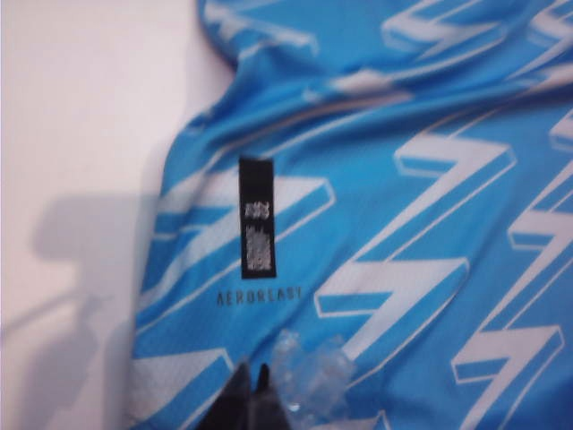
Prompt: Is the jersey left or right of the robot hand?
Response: right

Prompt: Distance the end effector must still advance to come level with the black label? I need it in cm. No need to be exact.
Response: about 9 centimeters

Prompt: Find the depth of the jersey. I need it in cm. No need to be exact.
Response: about 22 centimeters

